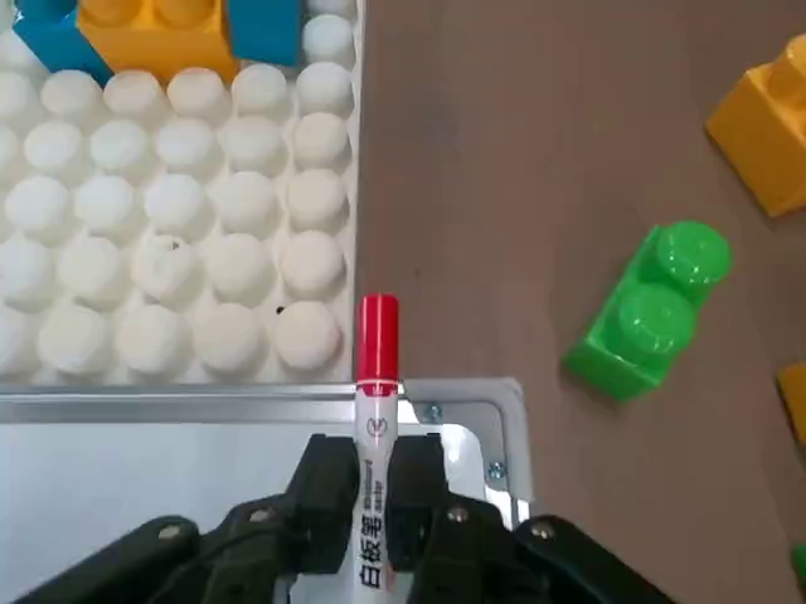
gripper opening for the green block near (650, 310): 3.5 cm
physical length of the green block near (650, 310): 7.8 cm
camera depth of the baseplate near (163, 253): 20.1 cm
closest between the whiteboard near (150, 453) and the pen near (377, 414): the pen
